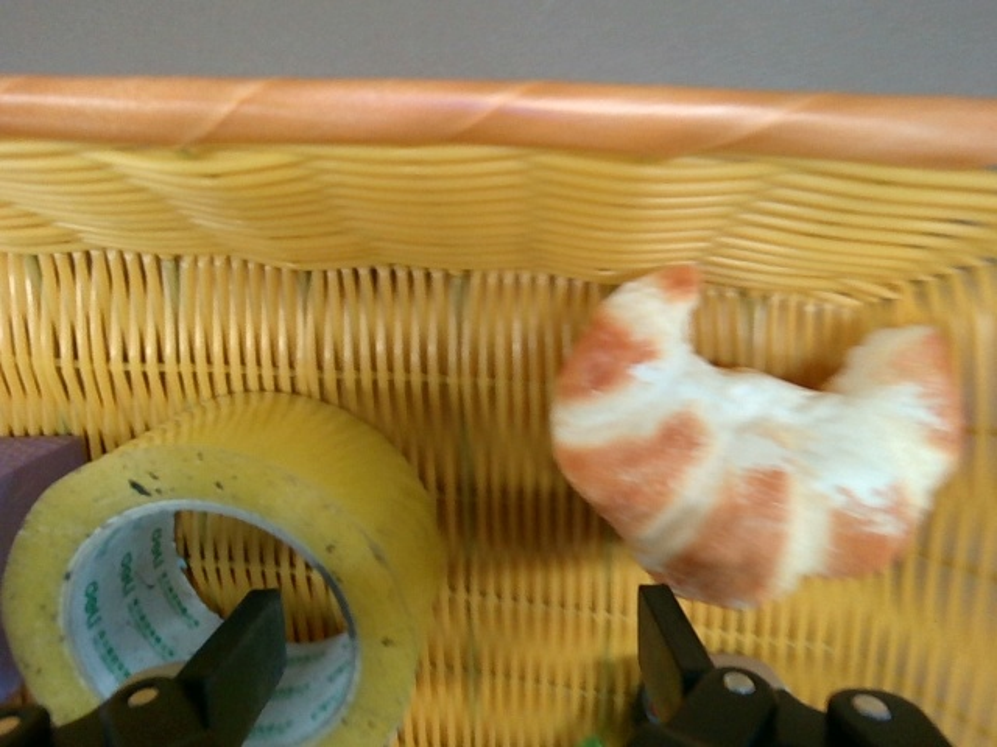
Would the gripper have to move left or right to meet the tape @ 102,606?
[A] right
[B] left
Answer: [B] left
Would the gripper have to move left or right to meet the basket @ 393,249?
[A] right
[B] left
Answer: [B] left
Give me the range from the camera to the tape @ 102,606.
[A] 45mm
[B] 176mm
[C] 112mm
[D] 71mm
Answer: [B] 176mm
Homework: in the wrist camera image, how far above or below the gripper axis is the tape @ 102,606? (Unit: millimetres)
Answer: down by 10mm
